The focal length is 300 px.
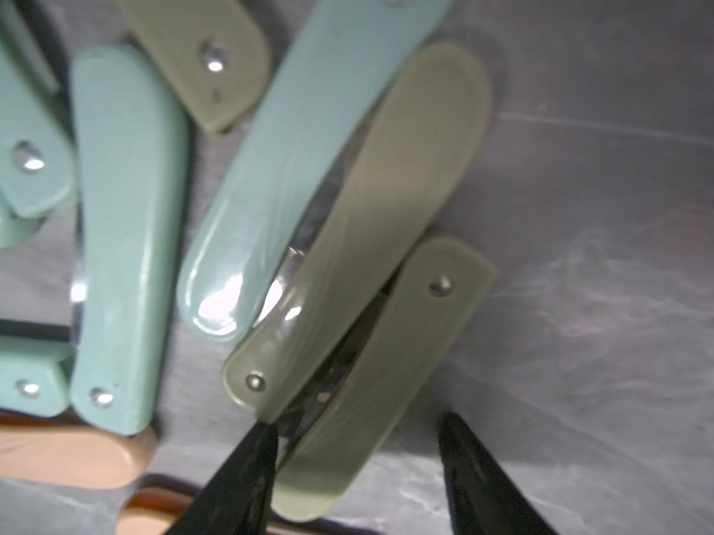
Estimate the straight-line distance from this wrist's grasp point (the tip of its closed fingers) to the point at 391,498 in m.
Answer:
0.03

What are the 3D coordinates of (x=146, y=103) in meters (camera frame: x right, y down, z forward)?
(-0.045, -0.033, 0.062)

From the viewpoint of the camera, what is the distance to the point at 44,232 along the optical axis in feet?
0.25

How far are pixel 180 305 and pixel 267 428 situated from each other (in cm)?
4.1

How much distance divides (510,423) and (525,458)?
15 millimetres

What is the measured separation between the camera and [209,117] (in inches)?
2.59

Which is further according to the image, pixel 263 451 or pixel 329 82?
pixel 263 451

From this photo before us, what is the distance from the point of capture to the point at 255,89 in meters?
0.06

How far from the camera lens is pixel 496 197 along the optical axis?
73 millimetres

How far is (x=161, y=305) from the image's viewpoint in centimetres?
8.0

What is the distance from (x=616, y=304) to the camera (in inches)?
3.21

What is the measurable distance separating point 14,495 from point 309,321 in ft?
0.44

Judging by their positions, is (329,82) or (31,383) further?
(31,383)

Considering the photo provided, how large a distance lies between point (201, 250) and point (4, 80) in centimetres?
5.1

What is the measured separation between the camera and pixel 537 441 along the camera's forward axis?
0.317 ft

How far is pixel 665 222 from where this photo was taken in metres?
0.07

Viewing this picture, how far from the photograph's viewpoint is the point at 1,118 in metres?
0.06

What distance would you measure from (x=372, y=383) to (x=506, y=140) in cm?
6.4

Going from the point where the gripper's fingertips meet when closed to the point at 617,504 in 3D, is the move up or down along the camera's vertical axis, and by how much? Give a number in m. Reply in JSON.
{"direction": "down", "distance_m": 0.026}

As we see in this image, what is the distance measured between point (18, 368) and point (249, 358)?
67 millimetres

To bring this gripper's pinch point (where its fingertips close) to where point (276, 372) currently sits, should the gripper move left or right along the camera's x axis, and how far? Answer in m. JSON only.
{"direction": "left", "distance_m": 0.020}

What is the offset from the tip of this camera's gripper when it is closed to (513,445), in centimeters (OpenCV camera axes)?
(5.1, 0.4, 0.1)

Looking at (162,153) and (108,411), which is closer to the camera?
(162,153)

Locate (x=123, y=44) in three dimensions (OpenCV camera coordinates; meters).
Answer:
(-0.050, -0.044, 0.062)

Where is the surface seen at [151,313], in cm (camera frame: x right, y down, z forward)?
(-5.5, 1.1, 7.9)
